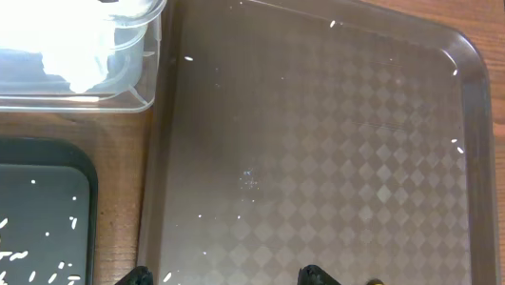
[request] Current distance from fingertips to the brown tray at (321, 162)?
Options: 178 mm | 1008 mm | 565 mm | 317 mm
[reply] 178 mm
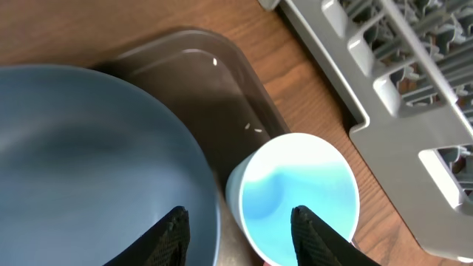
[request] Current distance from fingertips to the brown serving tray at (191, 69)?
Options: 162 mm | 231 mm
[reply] 162 mm
